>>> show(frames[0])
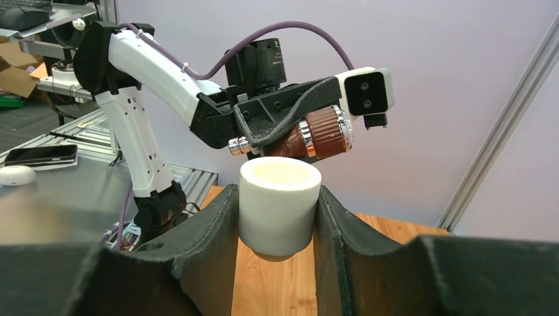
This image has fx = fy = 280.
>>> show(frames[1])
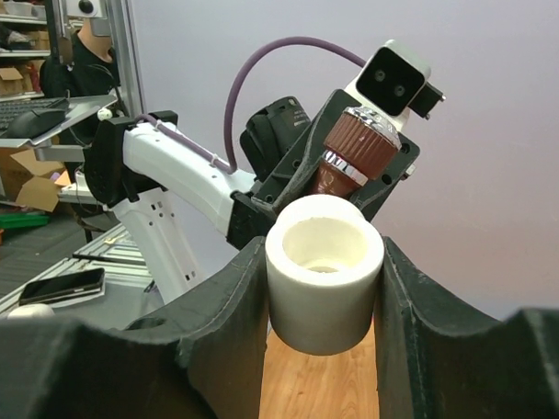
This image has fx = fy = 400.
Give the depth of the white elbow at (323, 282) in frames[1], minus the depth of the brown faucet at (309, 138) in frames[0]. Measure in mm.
-101 millimeters.
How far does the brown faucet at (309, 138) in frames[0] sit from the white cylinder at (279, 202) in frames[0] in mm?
About 109 millimeters.
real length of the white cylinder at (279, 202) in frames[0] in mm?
About 43 millimeters.
